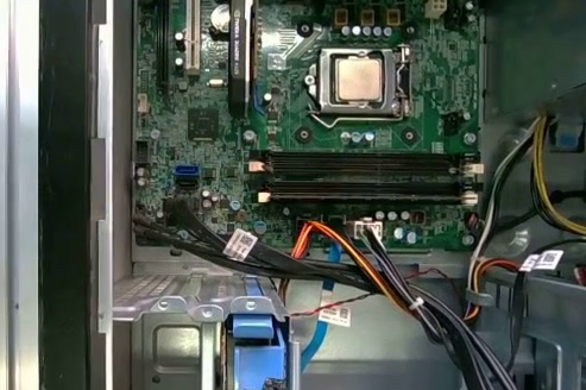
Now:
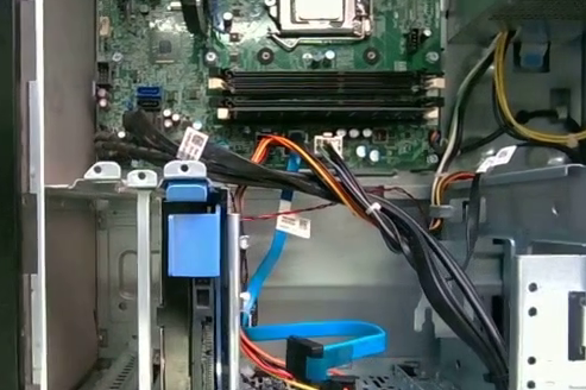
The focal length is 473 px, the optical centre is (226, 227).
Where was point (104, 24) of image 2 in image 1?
[141, 100]
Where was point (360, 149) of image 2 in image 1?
[398, 230]
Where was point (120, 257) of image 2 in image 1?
[154, 330]
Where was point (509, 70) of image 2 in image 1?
[545, 152]
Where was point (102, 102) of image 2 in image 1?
[141, 181]
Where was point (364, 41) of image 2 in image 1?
[402, 121]
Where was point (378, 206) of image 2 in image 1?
[421, 301]
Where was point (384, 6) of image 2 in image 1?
[423, 87]
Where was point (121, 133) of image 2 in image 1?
[160, 213]
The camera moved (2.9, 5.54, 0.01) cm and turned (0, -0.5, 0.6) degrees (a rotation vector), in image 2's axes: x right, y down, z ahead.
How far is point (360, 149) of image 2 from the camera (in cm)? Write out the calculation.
In image 1: (398, 230)
Lens distortion: small
With the camera's turn undone = (398, 230) rotated by (0, 0.5, -0.6) degrees = (403, 228)
Disparity in y = 228 - 149 = 79 px
Pixels from centre = 228 - 227 = 1 px
Depth = (focal length × move down - pixels from centre × move ahead) / disparity = (473 × 5.54 - 1 × 0.01) / 79 = (2620.42 - 0.01) / 79 = 2620.41 / 79 = 33.2 cm
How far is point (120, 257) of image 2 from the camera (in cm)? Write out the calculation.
In image 1: (154, 330)
Lens distortion: small
With the camera's turn undone = (154, 330) rotated by (0, 0.5, -0.6) degrees = (159, 331)
Disparity in y = 331 - 257 = 74 px
Pixels from centre = 331 - 227 = 104 px
Depth = (focal length × move down - pixels from centre × move ahead) / disparity = (473 × 5.54 - 104 × 0.01) / 74 = (2620.42 - 1.04) / 74 = 2619.38 / 74 = 35.4 cm
